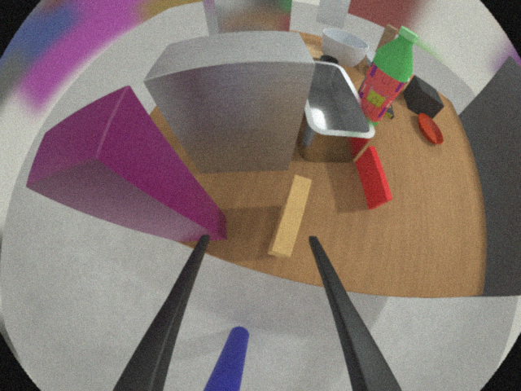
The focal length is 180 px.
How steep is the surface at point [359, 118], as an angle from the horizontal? 90 degrees
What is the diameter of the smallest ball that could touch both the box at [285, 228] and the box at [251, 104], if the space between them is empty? 5.4 centimeters
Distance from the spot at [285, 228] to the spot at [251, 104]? 10.8 centimeters
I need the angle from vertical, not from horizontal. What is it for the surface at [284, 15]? 0 degrees
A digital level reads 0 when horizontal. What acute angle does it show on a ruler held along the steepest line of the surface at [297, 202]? 0 degrees
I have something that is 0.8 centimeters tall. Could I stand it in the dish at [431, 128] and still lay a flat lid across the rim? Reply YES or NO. YES
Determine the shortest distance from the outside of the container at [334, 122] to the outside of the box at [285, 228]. 8.1 centimeters
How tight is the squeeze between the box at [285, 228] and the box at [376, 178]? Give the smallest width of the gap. 12.0 centimeters
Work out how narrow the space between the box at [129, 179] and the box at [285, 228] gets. 5.6 centimeters
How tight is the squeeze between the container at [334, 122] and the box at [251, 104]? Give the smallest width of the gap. 2.0 centimeters
